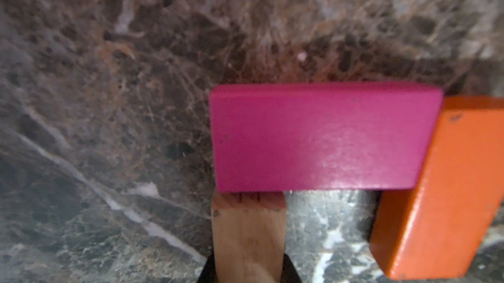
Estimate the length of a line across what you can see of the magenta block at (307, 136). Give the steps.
Physical size ≈ 6.0 cm
Edges: (212, 138), (431, 134)
Apparent size = √((431 − 212)² + (138 − 134)²) = 219 px
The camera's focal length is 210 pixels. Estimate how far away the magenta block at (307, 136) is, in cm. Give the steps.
Depth = focal length × physical size / apparent size = 210 × 6.0 / 219 = 5.8 cm
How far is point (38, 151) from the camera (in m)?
0.078
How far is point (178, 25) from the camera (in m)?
0.062
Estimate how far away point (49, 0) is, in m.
0.060
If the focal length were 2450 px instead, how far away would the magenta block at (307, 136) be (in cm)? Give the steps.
Depth = focal length × physical size / apparent size = 2450 × 6.0 / 219 = 67.1 cm
